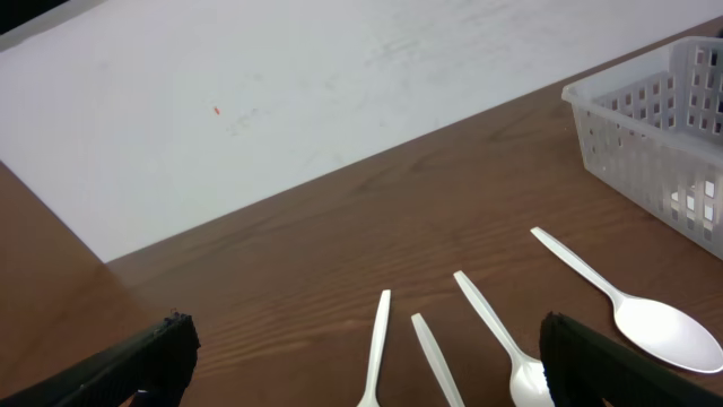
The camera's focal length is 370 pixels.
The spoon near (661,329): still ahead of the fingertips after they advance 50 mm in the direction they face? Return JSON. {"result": true}
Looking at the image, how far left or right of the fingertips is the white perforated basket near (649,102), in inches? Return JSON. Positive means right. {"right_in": 10.9}
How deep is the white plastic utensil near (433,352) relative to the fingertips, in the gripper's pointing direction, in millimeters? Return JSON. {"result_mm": 127}
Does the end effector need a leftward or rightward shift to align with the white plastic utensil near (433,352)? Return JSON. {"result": "right"}
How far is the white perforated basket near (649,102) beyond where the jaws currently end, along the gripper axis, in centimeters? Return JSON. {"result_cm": 28.9}
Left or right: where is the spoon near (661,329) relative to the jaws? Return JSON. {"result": "right"}
